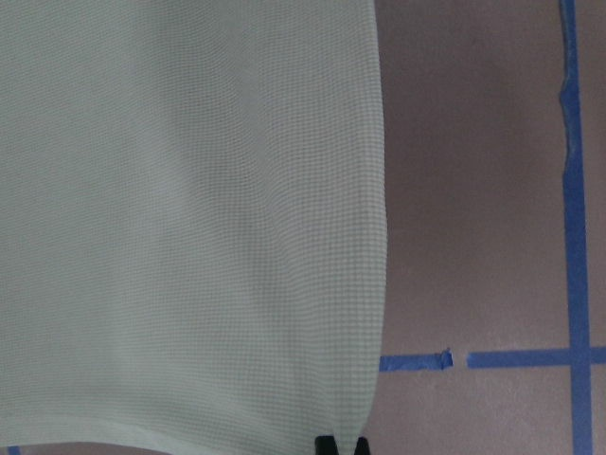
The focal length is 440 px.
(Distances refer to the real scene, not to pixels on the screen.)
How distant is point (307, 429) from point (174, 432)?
0.257ft

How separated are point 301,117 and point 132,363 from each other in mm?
154

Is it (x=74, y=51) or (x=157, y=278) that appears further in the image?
(x=74, y=51)

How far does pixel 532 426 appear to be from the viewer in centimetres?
25.1

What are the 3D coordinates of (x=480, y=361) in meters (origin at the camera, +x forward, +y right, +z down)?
(0.251, 0.101, 0.078)

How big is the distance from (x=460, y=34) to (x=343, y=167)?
0.114 meters

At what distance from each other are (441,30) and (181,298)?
0.191 meters

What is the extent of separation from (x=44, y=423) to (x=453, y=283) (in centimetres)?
24.6

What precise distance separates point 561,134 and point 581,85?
0.082 ft

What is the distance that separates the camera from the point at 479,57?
226 mm

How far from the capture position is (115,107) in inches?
10.07

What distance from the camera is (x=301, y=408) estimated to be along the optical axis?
0.169 meters

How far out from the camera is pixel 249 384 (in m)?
0.186

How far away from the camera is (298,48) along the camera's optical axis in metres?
0.193

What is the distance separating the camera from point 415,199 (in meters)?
0.244

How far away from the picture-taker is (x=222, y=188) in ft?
0.716

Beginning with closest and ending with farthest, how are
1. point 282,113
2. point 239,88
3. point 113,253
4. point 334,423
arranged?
point 334,423, point 282,113, point 239,88, point 113,253

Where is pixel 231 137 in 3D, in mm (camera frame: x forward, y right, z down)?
(220, -36, -44)

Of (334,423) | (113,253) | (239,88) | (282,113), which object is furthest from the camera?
(113,253)

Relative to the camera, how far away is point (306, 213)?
0.177 meters

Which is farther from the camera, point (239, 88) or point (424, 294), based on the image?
point (424, 294)

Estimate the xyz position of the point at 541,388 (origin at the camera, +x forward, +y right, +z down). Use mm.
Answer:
(246, 134, 91)

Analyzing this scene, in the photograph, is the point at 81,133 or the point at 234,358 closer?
the point at 234,358
